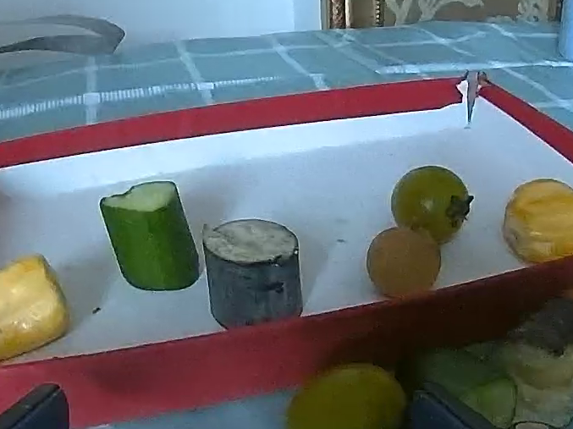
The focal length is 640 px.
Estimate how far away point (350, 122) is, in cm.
37.2
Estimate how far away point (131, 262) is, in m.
0.253
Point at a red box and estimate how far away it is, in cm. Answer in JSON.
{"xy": [131, 382], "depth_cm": 18.7}
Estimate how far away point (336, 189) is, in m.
0.326
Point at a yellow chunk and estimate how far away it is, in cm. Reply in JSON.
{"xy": [4, 317], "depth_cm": 21.6}
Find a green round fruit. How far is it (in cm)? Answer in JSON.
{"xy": [432, 202], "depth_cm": 26.4}
